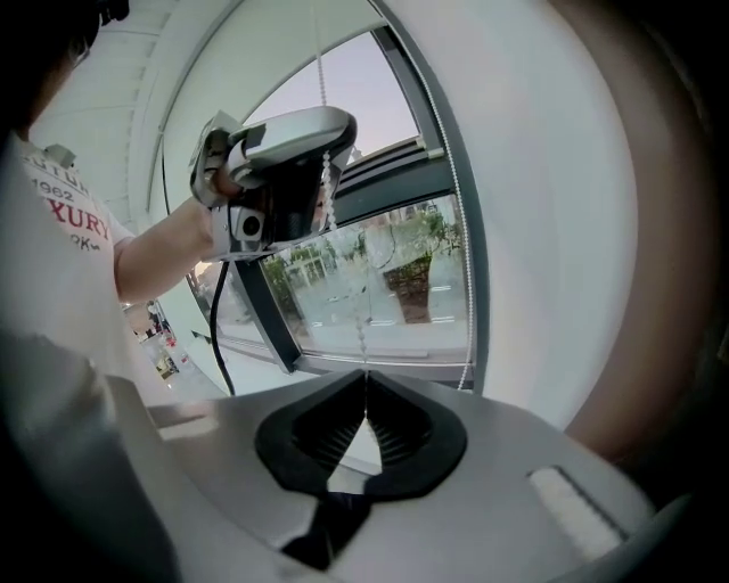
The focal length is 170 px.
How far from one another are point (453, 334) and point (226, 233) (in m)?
0.614

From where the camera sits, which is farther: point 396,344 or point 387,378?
point 396,344

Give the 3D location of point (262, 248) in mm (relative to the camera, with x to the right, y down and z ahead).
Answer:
(-111, -41, 158)

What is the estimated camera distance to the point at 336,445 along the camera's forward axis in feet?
0.235

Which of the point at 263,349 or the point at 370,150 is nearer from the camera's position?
the point at 370,150

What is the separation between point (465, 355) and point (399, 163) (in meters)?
0.595

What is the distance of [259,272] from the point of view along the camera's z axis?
0.712 meters

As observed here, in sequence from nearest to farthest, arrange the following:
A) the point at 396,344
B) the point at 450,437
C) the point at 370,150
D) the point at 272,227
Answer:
the point at 450,437 → the point at 272,227 → the point at 370,150 → the point at 396,344

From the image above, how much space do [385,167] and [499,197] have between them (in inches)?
9.64

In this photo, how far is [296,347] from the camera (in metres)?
0.852

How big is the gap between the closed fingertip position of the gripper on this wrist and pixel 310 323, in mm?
764

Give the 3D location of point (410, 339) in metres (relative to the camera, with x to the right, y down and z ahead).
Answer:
(0.151, 0.192, 0.613)

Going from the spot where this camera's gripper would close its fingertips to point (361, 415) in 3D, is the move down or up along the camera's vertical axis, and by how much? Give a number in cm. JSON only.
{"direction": "down", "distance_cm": 2.8}

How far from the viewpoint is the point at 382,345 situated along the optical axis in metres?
0.682

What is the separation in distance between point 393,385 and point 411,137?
1.454 ft

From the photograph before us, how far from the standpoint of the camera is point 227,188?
0.111 metres

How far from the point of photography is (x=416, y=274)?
19.71 inches

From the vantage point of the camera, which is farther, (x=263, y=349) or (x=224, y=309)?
(x=224, y=309)

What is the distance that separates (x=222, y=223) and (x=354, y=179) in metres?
0.341

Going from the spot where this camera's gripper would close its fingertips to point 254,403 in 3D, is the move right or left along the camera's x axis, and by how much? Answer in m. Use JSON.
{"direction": "left", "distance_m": 0.041}

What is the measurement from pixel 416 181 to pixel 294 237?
312 millimetres

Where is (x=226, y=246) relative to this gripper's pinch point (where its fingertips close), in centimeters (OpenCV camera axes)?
(-11.8, -8.9, 1.5)

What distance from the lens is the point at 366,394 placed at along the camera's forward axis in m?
0.097

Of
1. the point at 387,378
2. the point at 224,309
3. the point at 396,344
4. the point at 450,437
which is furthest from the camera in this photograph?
the point at 224,309

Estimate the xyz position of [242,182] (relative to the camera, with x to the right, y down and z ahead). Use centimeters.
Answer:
(-10.7, -8.8, 11.0)

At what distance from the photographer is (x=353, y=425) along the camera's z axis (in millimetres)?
86

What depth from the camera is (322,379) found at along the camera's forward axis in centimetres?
8.6
